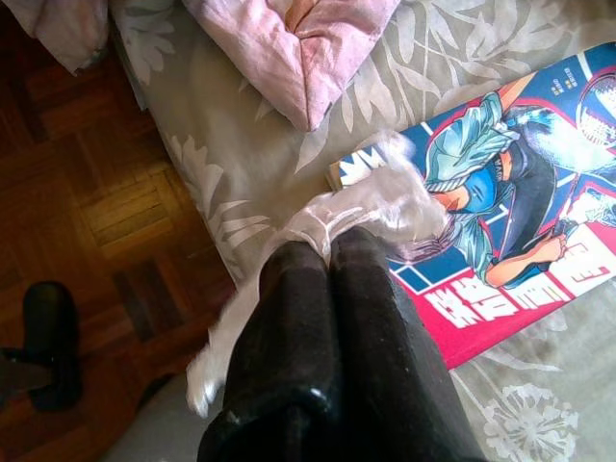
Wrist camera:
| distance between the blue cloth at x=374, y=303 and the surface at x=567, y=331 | Can't see any blue cloth. |
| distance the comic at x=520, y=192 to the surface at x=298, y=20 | 18.4 cm. |
